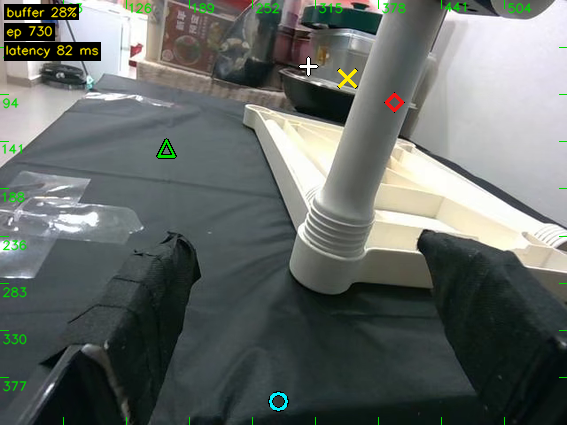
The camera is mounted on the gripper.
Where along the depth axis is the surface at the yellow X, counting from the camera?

Approximately 97.1 cm.

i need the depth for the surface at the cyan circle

Estimated at 18.6 cm.

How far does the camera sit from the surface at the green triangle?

Depth: 48.8 cm.

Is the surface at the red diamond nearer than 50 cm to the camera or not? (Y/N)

Y.

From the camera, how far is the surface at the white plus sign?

114.6 cm.

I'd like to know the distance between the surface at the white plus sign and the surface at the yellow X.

Somewhere around 22.5 cm.

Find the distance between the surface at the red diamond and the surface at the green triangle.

I'd say 34.8 cm.

